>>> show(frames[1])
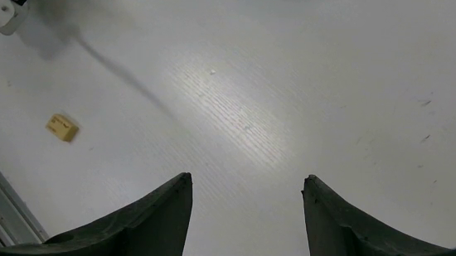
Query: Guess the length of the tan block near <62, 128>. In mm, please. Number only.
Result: 38
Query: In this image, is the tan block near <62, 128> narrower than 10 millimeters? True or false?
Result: false
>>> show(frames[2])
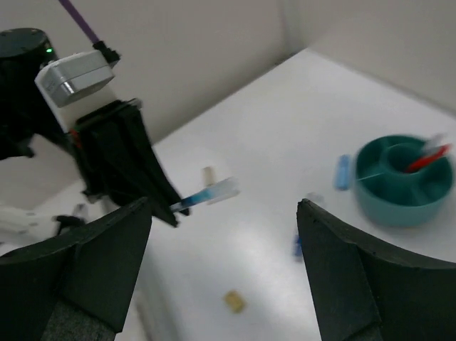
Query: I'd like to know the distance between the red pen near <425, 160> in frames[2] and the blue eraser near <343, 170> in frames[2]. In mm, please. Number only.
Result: 175
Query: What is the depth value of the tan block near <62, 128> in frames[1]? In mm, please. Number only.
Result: 394
